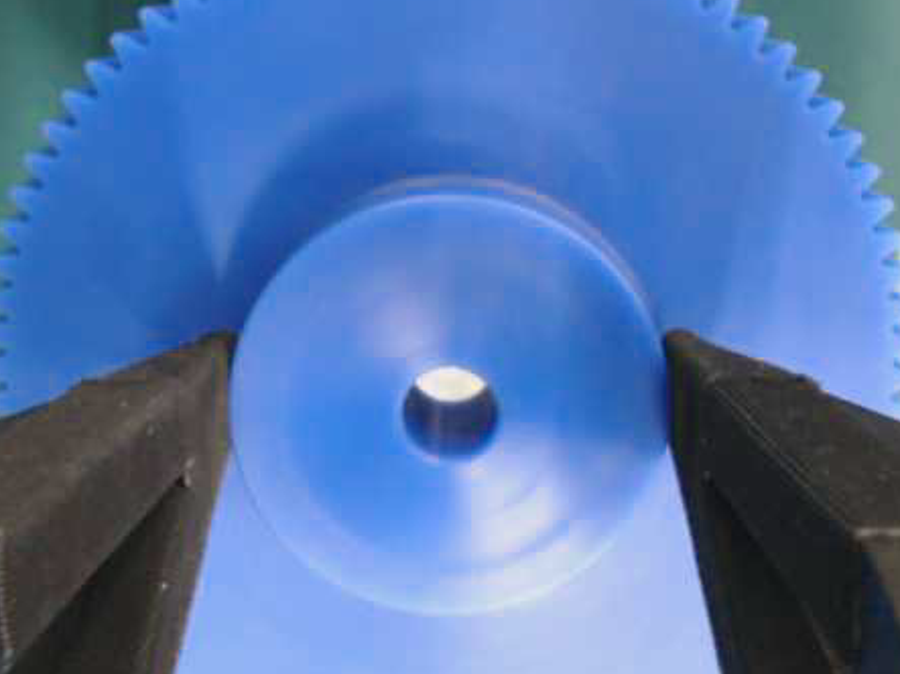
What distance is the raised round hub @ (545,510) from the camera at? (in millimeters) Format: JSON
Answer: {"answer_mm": 164}
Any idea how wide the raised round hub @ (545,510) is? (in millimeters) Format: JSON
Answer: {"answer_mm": 53}
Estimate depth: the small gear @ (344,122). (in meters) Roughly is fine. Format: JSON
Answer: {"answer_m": 0.17}
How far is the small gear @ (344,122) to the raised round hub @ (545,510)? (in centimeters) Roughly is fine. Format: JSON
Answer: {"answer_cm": 6}
